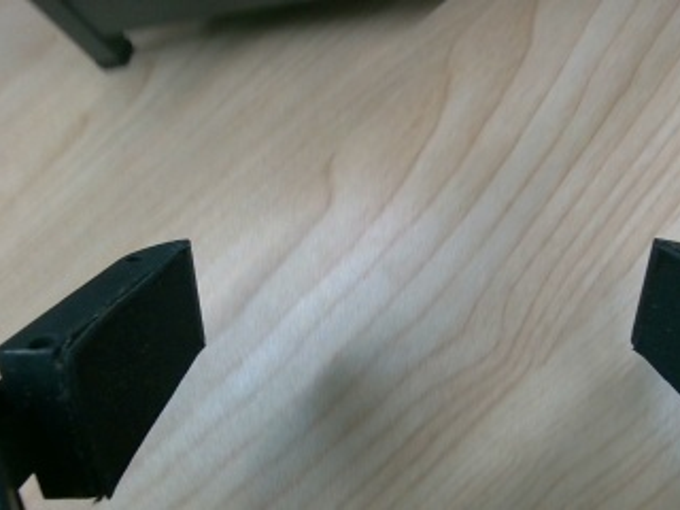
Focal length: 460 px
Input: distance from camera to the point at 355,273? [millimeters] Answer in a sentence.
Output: The point at 355,273 sits about 132 mm away.
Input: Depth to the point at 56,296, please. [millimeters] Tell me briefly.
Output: Close to 158 mm.
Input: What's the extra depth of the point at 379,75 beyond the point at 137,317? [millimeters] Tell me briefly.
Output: 85 mm behind.
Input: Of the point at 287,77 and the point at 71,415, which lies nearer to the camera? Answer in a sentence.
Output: The point at 71,415 is the nearer one.
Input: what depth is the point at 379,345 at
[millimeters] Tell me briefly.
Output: About 122 mm.
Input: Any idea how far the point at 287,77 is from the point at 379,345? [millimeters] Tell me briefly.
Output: About 103 mm.
